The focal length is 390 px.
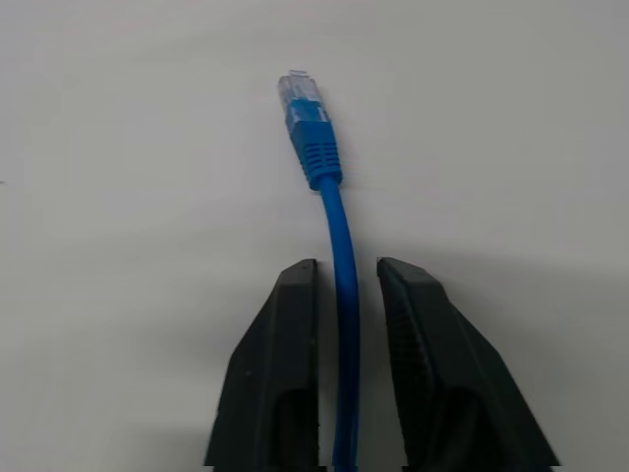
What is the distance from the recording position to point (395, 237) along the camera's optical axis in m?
0.11

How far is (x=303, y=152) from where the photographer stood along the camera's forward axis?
108mm

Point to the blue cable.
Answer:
(340, 227)

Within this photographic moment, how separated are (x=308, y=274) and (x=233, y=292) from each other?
0.03 m

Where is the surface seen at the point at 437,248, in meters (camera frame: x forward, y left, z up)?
(0.109, -0.036, -0.004)

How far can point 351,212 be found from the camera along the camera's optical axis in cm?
11.3

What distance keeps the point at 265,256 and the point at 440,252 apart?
0.160 ft

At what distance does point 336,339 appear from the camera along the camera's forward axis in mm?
102

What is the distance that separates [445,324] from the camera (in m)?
0.07

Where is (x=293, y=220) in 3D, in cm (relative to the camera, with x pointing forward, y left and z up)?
(11.0, 0.5, 0.4)

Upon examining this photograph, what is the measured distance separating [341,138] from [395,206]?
28 millimetres

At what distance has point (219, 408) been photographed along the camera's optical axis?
61 millimetres

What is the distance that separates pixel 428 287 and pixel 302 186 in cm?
5.3

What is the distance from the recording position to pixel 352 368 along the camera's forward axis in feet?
0.29

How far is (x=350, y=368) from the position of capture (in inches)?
3.44
